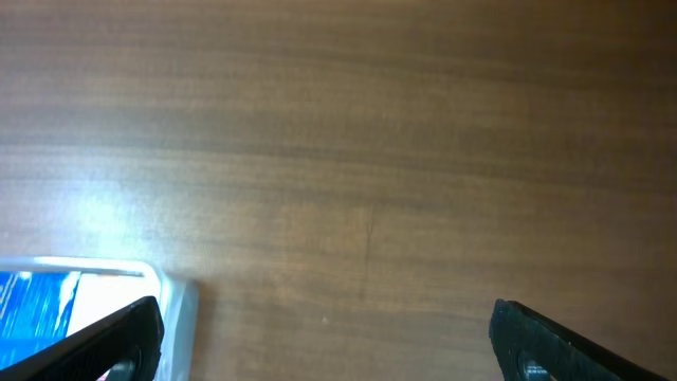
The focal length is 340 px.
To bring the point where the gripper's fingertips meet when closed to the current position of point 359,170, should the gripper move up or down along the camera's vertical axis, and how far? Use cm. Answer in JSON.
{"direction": "up", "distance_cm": 5.4}

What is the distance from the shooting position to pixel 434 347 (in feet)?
1.024

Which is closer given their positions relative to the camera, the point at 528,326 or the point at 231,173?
the point at 528,326

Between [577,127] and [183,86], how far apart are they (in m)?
0.449

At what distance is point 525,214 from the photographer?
0.347 metres

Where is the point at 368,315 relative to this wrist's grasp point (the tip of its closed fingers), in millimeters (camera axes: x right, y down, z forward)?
(31, 84, 227)

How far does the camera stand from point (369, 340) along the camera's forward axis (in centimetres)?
31.5

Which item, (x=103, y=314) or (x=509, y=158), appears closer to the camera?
(x=103, y=314)

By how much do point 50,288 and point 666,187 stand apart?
0.606 meters

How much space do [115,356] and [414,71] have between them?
0.395m

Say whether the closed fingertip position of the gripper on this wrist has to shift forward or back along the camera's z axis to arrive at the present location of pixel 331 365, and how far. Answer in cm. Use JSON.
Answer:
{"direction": "forward", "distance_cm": 21.5}

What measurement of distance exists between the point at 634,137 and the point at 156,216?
51.9 cm

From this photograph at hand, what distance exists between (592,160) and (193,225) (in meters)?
0.427

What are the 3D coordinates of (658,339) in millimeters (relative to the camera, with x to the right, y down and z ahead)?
(294, 137, 311)

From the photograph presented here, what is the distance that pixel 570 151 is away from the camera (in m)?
0.367

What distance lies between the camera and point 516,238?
34.0 cm

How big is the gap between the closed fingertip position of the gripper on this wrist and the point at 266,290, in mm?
253

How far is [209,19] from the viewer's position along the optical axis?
0.429 m

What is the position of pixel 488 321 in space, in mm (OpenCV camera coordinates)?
(142, 123, 318)

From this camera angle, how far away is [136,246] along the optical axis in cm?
34.6

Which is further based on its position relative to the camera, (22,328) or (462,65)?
(462,65)

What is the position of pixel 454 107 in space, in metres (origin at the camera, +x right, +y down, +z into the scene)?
(0.134, -0.092, 0.385)

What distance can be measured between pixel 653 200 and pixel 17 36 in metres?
0.758

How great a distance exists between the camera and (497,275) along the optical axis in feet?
1.082

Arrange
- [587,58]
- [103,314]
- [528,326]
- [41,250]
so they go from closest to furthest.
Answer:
1. [528,326]
2. [103,314]
3. [41,250]
4. [587,58]

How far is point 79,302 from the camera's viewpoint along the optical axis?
0.294m

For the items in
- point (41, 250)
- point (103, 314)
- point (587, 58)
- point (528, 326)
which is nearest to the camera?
point (528, 326)
